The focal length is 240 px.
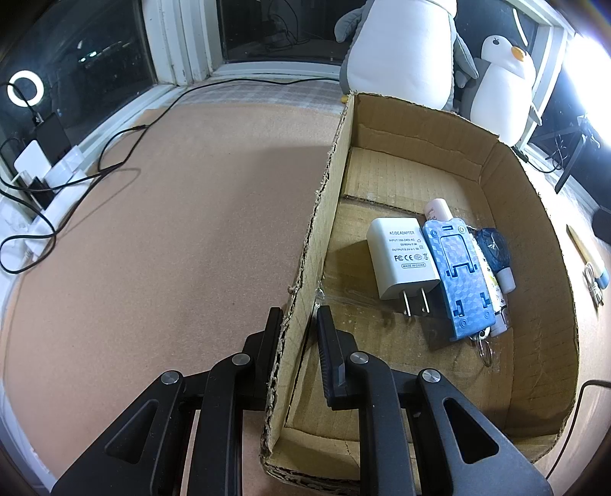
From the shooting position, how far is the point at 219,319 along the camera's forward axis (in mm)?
135

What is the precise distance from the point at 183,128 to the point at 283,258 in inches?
9.94

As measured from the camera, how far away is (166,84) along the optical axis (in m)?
0.350

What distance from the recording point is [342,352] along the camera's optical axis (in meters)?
0.084

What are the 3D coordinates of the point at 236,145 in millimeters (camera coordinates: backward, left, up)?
(-227, 70, 116)

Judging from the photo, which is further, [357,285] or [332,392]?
[357,285]

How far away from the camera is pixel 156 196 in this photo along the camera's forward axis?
19.0cm

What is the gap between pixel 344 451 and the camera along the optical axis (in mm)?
83

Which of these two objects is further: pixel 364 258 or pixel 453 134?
pixel 453 134

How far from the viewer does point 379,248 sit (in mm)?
134

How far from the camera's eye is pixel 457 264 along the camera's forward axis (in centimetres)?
12.4

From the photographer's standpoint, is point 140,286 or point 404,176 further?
point 404,176

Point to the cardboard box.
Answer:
(535, 237)

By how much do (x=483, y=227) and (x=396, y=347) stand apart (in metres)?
0.141

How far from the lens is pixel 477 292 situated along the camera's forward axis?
11.6cm

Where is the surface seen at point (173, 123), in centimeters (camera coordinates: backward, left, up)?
(-27.2, 19.0, 19.5)

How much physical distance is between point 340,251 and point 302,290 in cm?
7.4

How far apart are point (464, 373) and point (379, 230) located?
0.109 m
